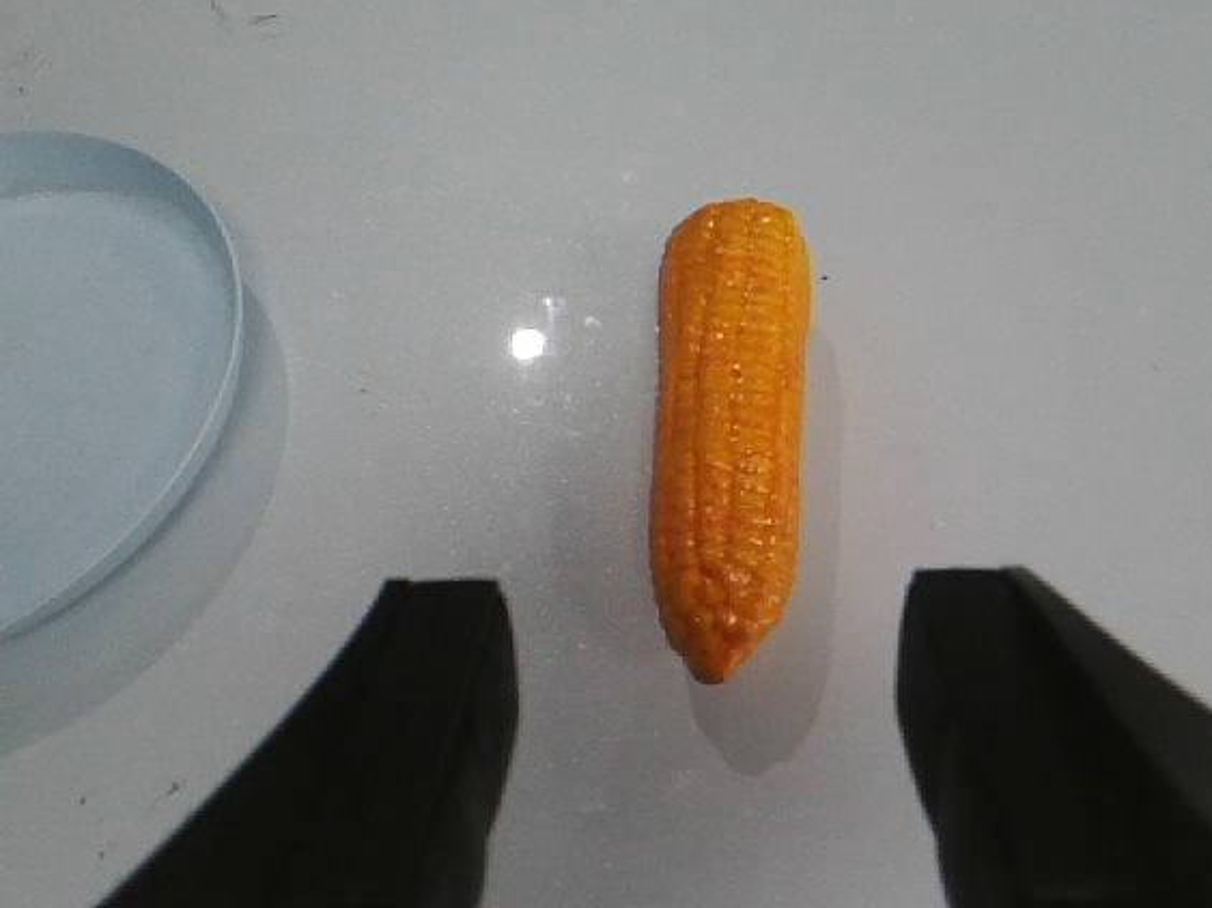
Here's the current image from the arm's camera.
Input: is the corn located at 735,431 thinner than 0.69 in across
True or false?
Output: False.
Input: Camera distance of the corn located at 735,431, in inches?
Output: About 10.7 in.
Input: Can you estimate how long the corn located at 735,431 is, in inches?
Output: About 5.3 in.
